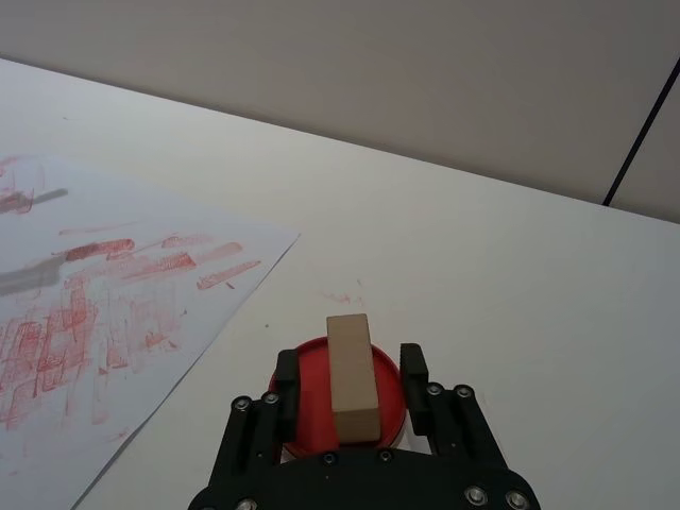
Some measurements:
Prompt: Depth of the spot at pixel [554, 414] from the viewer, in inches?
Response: 8.0 inches

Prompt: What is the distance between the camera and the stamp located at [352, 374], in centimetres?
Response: 16.2 centimetres

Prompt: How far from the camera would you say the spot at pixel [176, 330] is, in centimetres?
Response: 23.5 centimetres

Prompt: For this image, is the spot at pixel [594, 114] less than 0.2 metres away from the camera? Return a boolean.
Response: false

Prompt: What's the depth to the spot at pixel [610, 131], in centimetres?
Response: 29.8 centimetres

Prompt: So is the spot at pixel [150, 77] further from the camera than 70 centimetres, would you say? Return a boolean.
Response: false

